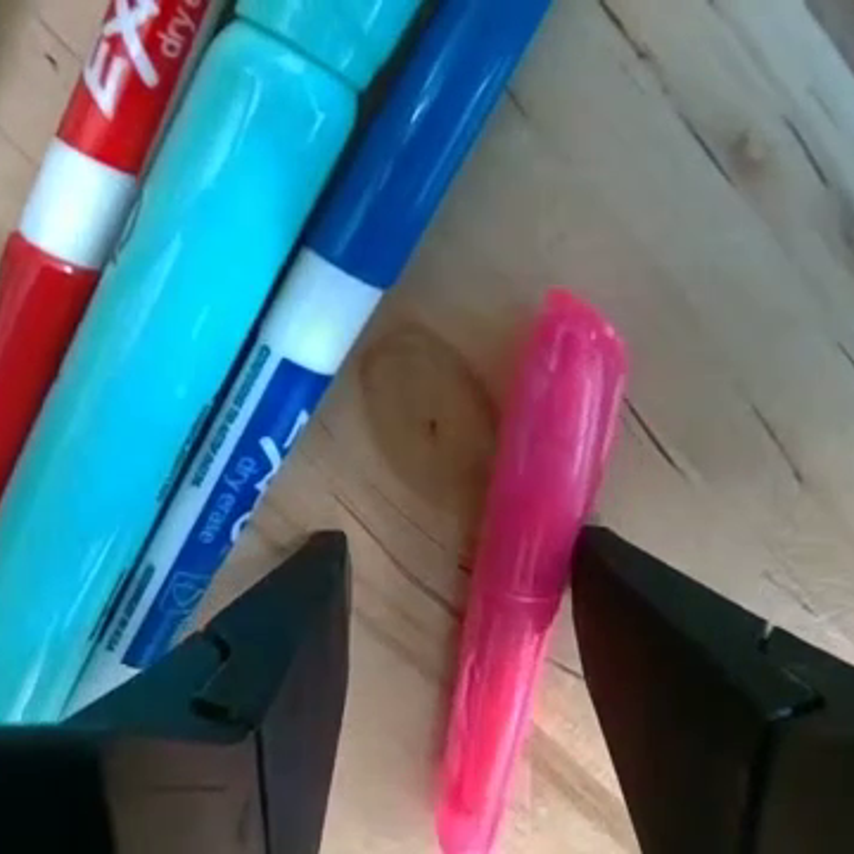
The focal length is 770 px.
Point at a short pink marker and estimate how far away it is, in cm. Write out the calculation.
Pixel: (525, 558)
Endpoints: (474, 565), (566, 584)
Size in pixels = √((566 − 474)² + (584 − 565)²) = 94 px
Physical size ≈ 1.2 cm
Depth = focal length × physical size / size in pixels = 770 × 1.2 / 94 = 9.8 cm
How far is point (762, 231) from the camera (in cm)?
8.8
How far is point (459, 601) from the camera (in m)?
0.11
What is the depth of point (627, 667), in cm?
8.5
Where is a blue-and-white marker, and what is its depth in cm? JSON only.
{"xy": [335, 354], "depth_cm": 8.9}
